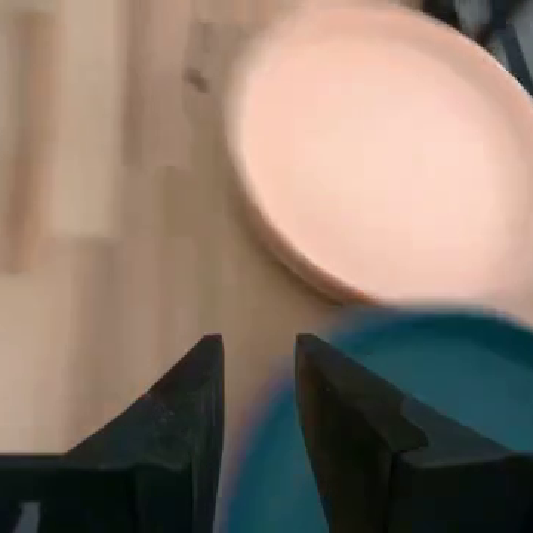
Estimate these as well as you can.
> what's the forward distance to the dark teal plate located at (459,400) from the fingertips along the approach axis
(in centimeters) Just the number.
8.2
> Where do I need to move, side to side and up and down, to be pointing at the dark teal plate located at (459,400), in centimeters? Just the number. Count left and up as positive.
[-9.6, -7.3]
